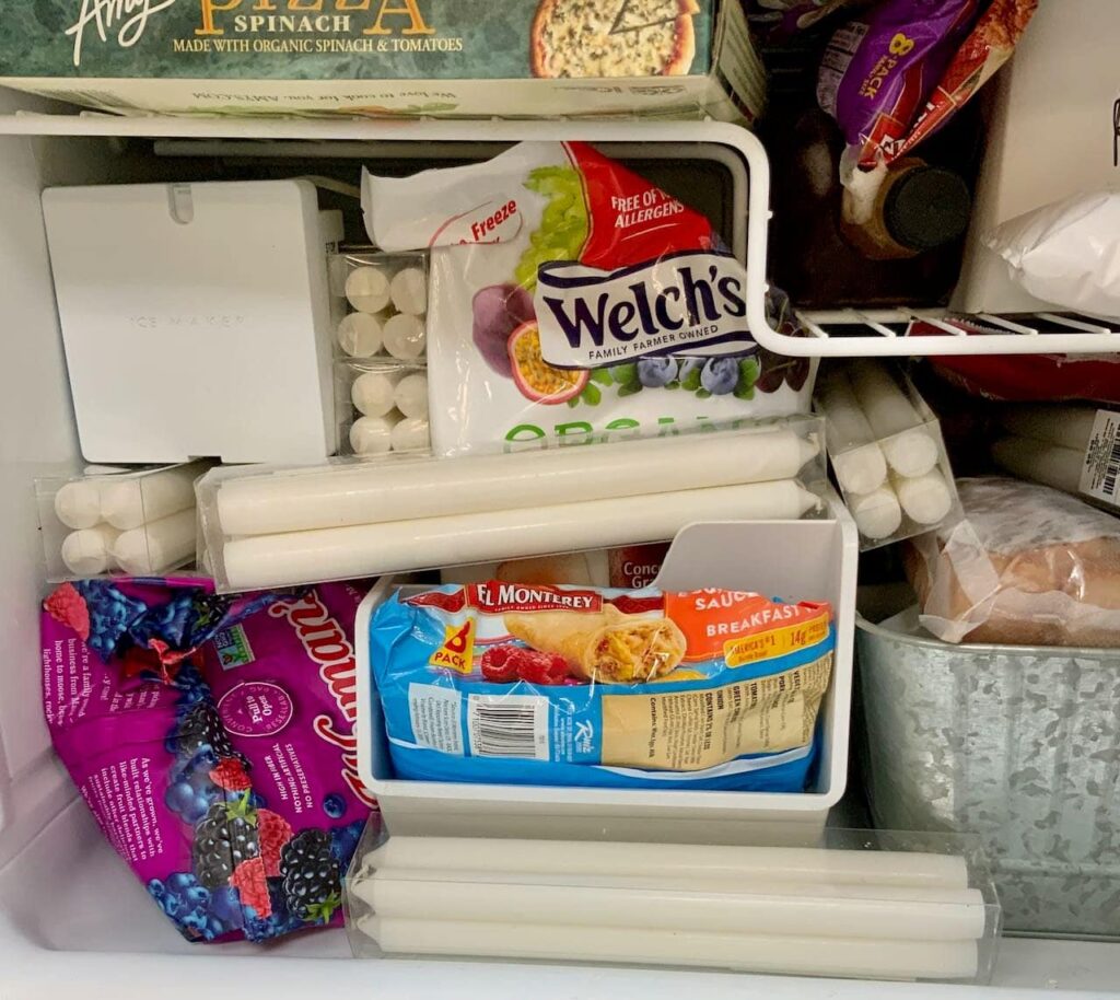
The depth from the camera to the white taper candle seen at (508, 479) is sixty centimetres.
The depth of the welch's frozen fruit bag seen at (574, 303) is sixty-two centimetres.
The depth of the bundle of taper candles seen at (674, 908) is fifty-six centimetres.
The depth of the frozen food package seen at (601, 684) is fifty-seven centimetres.
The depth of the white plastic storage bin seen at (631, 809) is fifty-nine centimetres.
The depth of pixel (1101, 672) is fifty-seven centimetres.
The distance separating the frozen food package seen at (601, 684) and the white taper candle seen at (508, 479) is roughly nine centimetres.
